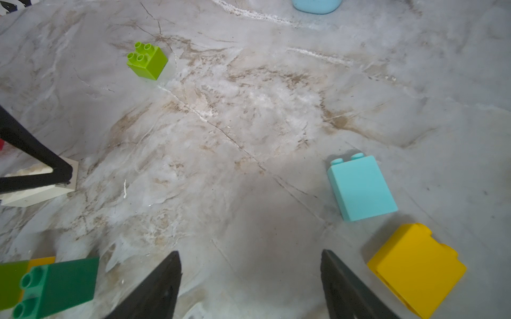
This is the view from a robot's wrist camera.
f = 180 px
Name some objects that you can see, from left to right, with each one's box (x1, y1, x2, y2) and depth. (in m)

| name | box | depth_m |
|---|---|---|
| dark green toy block | [13, 258, 99, 319] | 0.127 |
| lime green toy block | [127, 42, 168, 80] | 0.208 |
| blue plastic object | [327, 153, 398, 221] | 0.127 |
| yellow toy block | [367, 223, 466, 319] | 0.107 |

